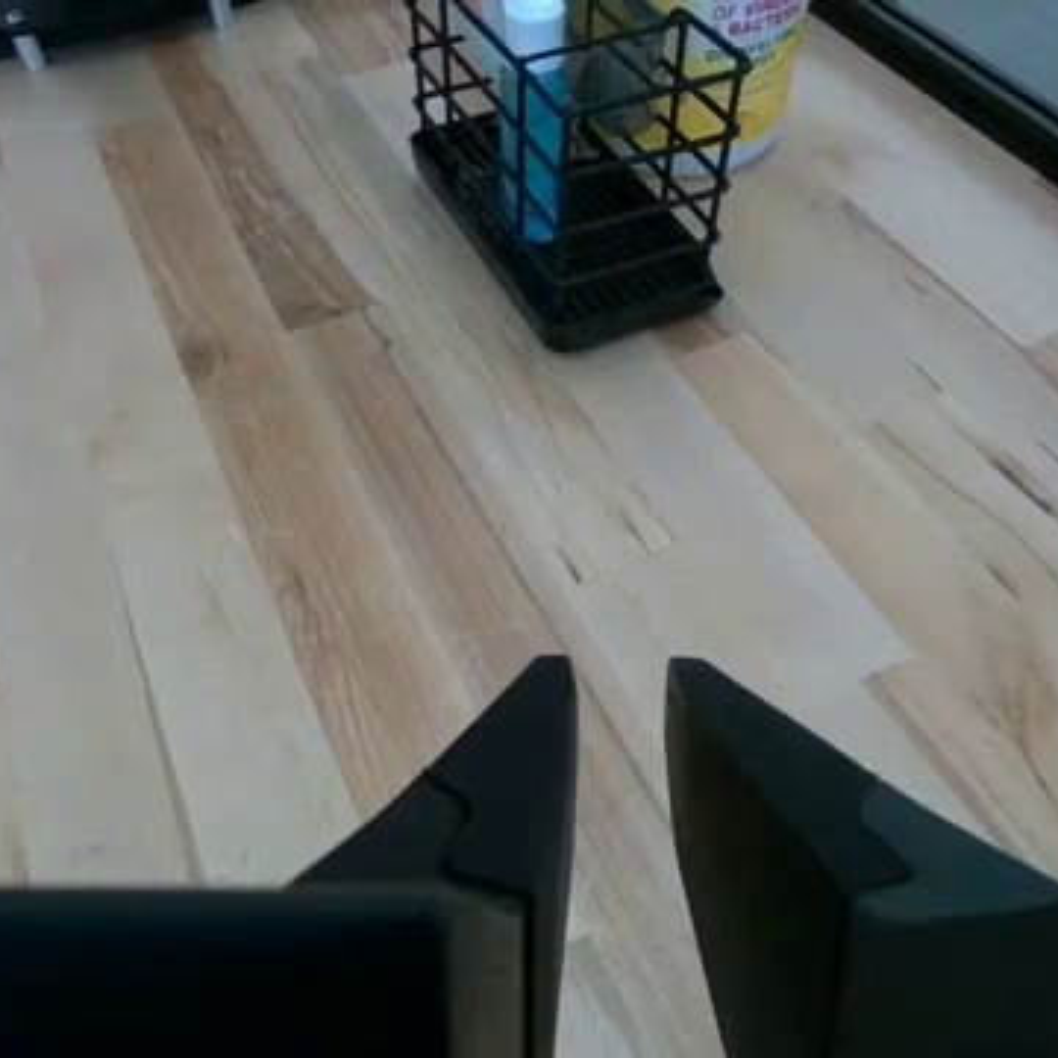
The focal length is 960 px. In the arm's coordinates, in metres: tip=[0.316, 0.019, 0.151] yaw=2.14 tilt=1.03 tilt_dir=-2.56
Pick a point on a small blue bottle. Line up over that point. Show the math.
Small blue bottle: pixel (539, 121)
Spot straight below the gripper: (583, 1012)
Error right in the picture ≈ -0.007 m
Error up in the picture ≈ 0.297 m
Picture right, in the arm's axes = (cos(yaw), sin(yaw)) = (cos(2.14), sin(2.14)) = (-0.539, 0.842)
Picture up, in the arm's axes = (-sin(yaw), cos(yaw)) = (-0.842, -0.539)
Move = error right × picture right + error up × picture up = -0.007 × (-0.539, 0.842) + 0.297 × (-0.842, -0.539) = (-0.246, -0.166) m
New position = tip + move = (0.316, 0.019) + (-0.246, -0.166) = (0.070, -0.147) m
Length of the move = √((-0.246)² + (-0.166)²) = 0.297 m
Lined up to begin with (within 0.02 m)? 0.297 ≥ 0.02, so no
